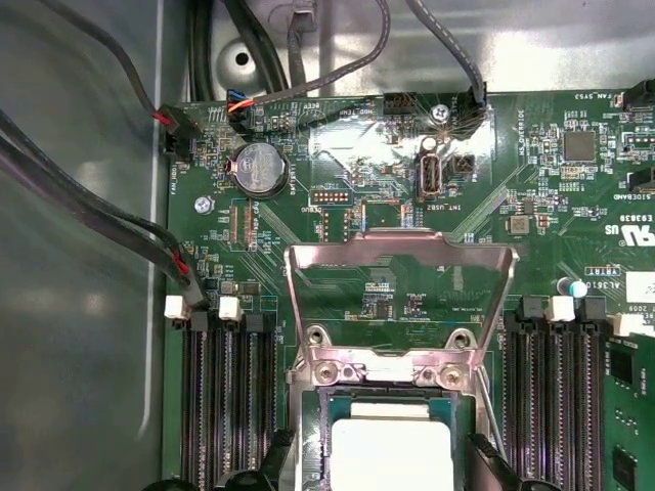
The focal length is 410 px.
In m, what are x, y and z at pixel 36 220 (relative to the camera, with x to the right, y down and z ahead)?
(-0.076, -0.008, 0.105)

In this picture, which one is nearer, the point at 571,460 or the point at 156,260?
the point at 156,260

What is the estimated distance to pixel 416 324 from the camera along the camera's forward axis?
15.6 centimetres

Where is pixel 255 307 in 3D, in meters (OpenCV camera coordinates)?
(-0.029, 0.023, 0.162)

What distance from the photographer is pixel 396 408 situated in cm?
14.8

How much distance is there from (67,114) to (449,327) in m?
0.14

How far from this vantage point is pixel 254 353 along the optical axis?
159 mm

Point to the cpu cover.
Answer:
(399, 242)

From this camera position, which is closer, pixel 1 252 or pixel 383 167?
pixel 1 252

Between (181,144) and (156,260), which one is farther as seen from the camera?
(181,144)

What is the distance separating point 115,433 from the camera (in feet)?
0.46

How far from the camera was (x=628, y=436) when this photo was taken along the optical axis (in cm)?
12.9

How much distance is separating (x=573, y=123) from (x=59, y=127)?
0.17 metres

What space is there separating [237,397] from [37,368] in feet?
0.23

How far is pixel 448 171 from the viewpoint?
0.15m

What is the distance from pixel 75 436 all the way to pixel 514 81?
0.674 feet

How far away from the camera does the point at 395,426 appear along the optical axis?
0.480 ft

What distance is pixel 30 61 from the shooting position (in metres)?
0.10
